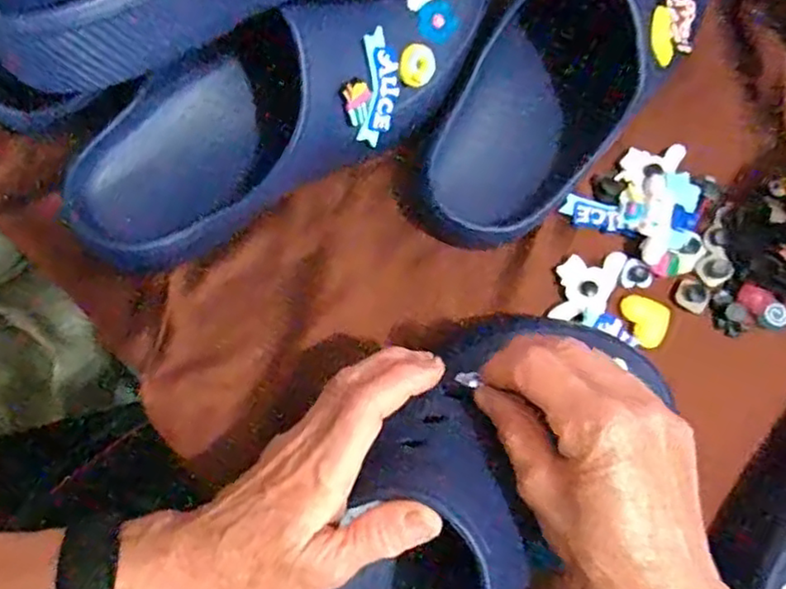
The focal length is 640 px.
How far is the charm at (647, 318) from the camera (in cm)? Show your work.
Endpoints: (645, 296), (645, 349)
True span ≈ 3.3 cm
Span in the image = 349 - 296 = 53 px
Depth = focal length * true span / span in the image = 640 * 3.3 / 53 = 39.8 cm
